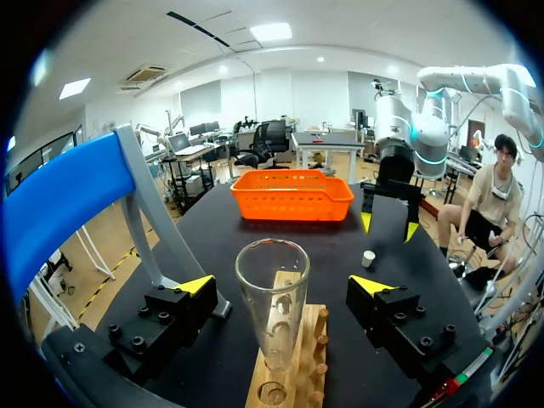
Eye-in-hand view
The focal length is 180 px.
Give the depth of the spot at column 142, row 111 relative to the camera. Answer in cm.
338.4 cm

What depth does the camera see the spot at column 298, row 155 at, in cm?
271.8 cm

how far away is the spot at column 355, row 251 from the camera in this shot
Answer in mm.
343 mm

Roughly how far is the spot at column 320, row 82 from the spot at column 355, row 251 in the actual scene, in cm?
520.1 cm

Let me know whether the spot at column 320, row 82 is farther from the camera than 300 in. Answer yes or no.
no

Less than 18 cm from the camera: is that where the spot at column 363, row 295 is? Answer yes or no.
yes

